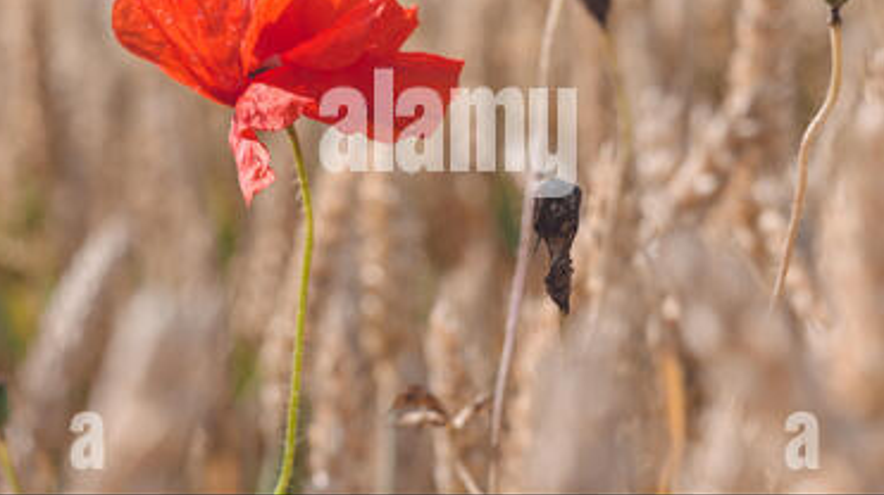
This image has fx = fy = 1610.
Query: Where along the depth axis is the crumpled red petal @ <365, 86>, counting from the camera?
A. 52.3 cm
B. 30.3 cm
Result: B. 30.3 cm
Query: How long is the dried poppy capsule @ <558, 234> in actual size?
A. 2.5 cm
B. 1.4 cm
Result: A. 2.5 cm
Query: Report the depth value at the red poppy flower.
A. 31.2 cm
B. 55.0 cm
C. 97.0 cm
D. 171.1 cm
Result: A. 31.2 cm
